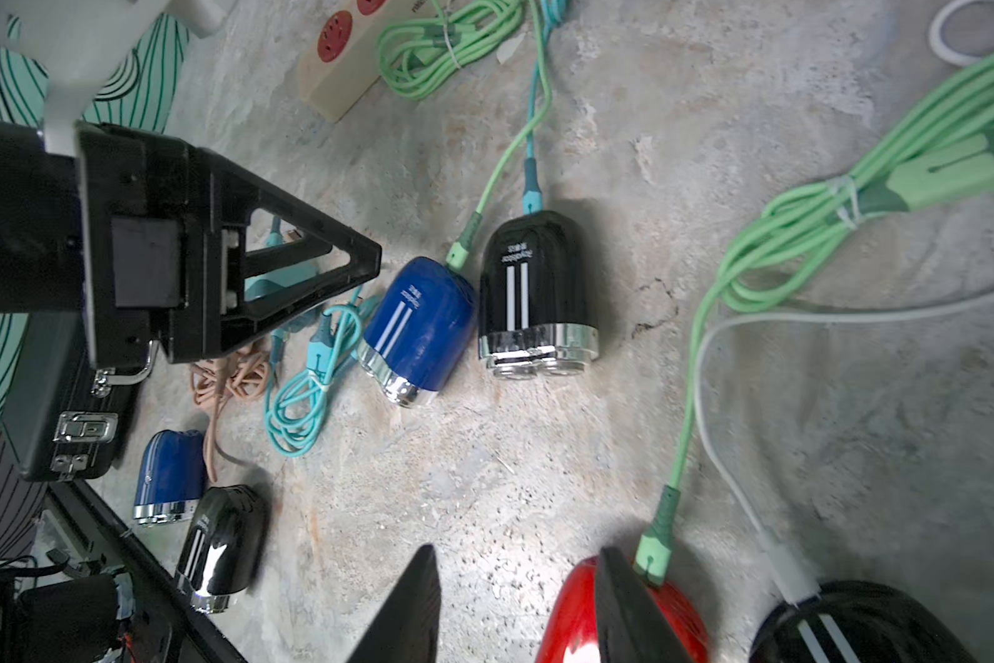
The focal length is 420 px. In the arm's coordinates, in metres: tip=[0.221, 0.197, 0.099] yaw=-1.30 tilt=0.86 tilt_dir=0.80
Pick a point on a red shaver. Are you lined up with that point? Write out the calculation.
Red shaver: pixel (568, 628)
Going straight down, the gripper lands at: (632, 514)
Offset right in the picture ≈ -0.018 m
Offset up in the picture ≈ -0.034 m
Picture right, in the arm's axes = (cos(yaw), sin(yaw)) = (cos(-1.30), sin(-1.30)) = (0.267, -0.964)
Picture up, in the arm's axes = (-sin(yaw), cos(yaw)) = (0.964, 0.267)
Move = offset right * picture right + offset up * picture up = -0.018 * (0.267, -0.964) + (-0.034) * (0.964, 0.267) = (-0.038, 0.008) m
Target = tip + move = (0.221, 0.197) + (-0.038, 0.008) = (0.183, 0.205) m
Distance to move = sqrt((-0.038)^2 + 0.008^2) = 0.039 m
Lined up (within 0.02 m)? 0.039 >= 0.02, so no
